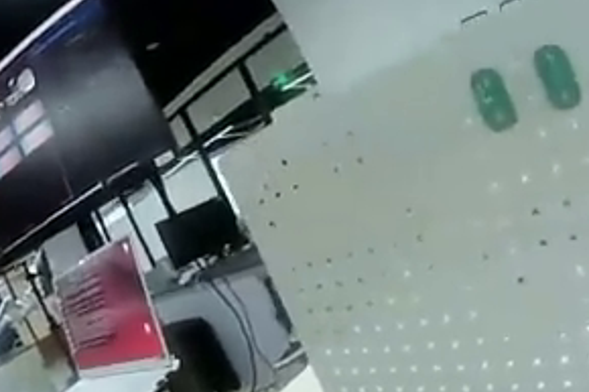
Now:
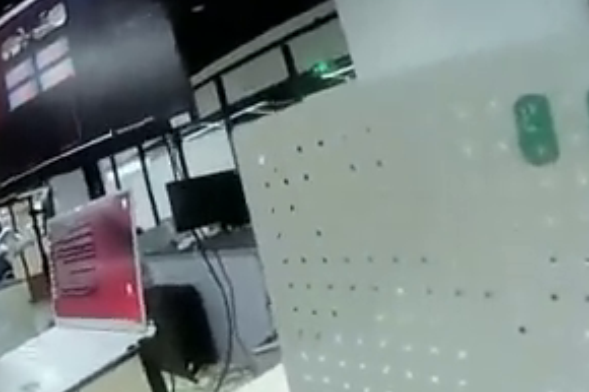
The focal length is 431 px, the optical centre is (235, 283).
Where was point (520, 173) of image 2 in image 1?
[488, 141]
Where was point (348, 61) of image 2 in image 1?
[305, 69]
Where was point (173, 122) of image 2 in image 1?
[158, 162]
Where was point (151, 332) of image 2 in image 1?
[175, 365]
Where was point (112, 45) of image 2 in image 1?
[86, 99]
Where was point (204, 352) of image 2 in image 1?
[227, 379]
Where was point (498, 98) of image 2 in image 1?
[456, 79]
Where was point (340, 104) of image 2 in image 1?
[314, 114]
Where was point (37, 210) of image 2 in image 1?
[33, 274]
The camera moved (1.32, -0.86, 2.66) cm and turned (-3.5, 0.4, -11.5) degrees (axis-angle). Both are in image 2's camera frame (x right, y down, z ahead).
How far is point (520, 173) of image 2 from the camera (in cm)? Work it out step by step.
Match in image 1: (488, 141)
Lens distortion: too large to triangulate
Estimated depth ~ 22.7 cm
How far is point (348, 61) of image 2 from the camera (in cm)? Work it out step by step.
Match in image 1: (305, 69)
Lens distortion: too large to triangulate
Estimated depth ~ 340.0 cm
